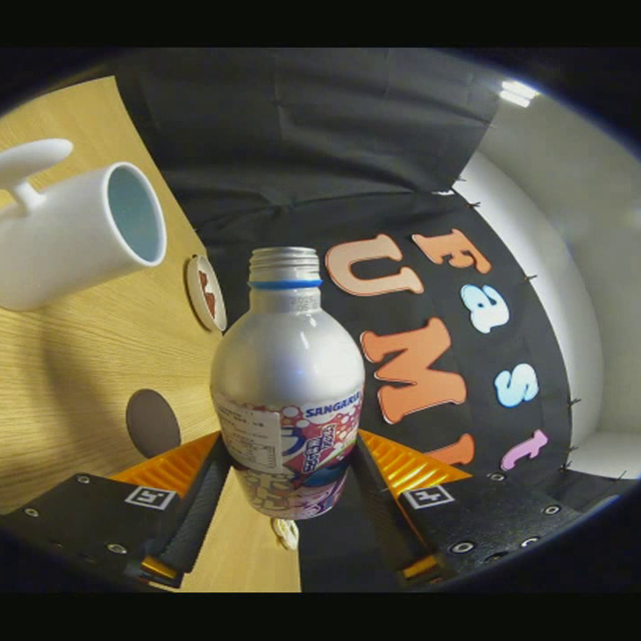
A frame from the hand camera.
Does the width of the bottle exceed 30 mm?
yes
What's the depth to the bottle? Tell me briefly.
Estimated at 99 mm.
